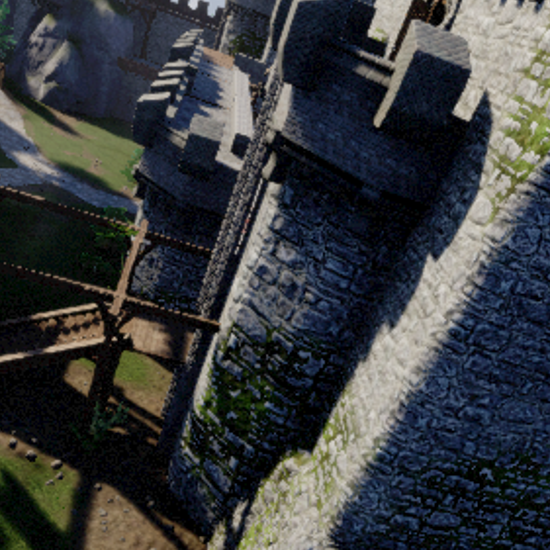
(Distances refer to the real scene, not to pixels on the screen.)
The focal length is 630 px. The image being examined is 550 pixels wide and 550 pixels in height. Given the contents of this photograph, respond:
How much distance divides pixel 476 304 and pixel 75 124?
55.5 meters

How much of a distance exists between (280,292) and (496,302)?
23.0 ft

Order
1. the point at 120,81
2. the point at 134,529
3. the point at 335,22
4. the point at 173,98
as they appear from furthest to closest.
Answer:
1. the point at 120,81
2. the point at 173,98
3. the point at 134,529
4. the point at 335,22

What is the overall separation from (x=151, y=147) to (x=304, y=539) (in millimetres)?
19246

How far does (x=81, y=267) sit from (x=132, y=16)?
41.8 metres

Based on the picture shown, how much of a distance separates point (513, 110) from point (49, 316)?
1870 centimetres

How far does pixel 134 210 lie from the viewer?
157ft

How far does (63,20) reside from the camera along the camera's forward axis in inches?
2541

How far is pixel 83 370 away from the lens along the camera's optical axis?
28.6 metres

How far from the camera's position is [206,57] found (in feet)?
187

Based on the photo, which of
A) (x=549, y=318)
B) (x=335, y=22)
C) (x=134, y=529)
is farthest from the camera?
(x=134, y=529)

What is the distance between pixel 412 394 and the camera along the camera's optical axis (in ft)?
46.0

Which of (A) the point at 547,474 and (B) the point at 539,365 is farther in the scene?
(A) the point at 547,474

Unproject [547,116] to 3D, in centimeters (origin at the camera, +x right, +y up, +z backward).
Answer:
(495, 280, -1215)

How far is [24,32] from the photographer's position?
68.2 m

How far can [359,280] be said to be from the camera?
1736cm

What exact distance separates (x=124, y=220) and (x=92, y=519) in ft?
90.0

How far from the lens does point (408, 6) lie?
77.2 feet

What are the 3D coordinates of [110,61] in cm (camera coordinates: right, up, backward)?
(-1674, 2099, -6557)

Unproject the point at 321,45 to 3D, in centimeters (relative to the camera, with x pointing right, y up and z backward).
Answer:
(109, 543, -1611)

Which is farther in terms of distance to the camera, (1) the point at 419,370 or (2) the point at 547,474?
(2) the point at 547,474

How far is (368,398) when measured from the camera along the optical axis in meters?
15.8

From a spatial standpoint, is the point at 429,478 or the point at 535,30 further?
the point at 429,478
